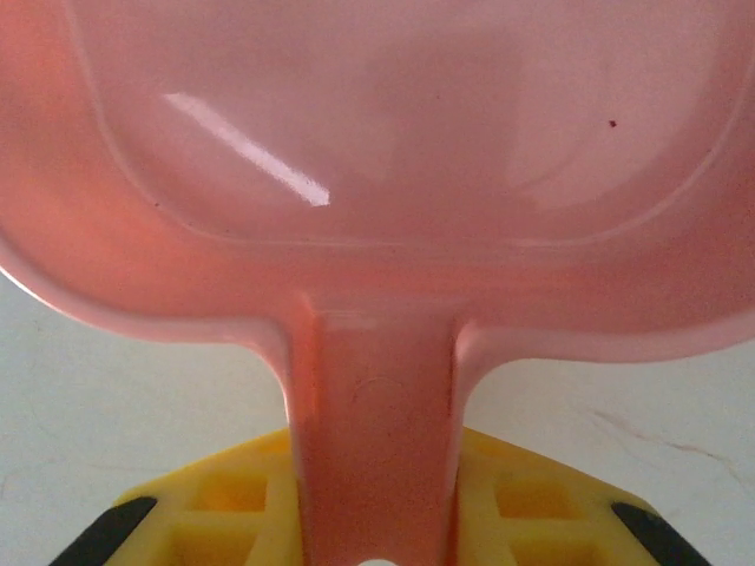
Where does the pink dustpan at pixel (x=405, y=197) sit laterally compared with the fingertips?
5 millimeters right
How much reach is still needed along the approach axis to get level with the pink dustpan at pixel (x=405, y=197)?
27 millimeters
The pink dustpan at pixel (x=405, y=197) relative to the end effector axis, up/down, as seen from the wrist camera?
44 millimeters up
